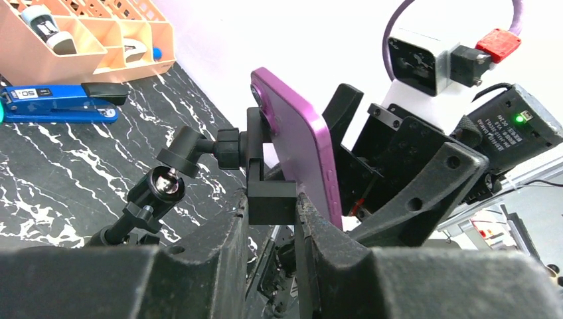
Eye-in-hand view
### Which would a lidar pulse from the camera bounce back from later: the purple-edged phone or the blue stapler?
the blue stapler

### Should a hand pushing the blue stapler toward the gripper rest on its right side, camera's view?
no

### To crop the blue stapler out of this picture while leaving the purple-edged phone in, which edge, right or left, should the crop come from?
left

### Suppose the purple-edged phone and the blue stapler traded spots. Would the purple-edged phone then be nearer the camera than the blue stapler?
no

